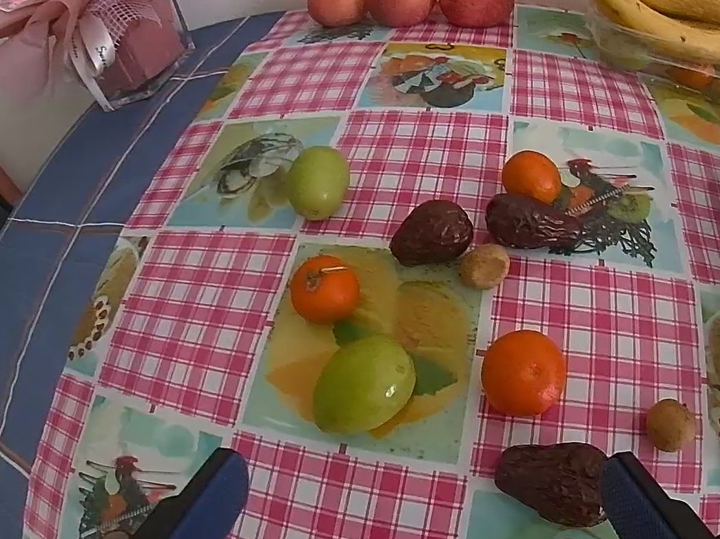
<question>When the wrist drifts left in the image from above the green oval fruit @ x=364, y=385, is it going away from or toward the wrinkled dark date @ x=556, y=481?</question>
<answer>away from</answer>
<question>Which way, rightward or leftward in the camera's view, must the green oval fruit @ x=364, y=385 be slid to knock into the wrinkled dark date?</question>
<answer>rightward</answer>
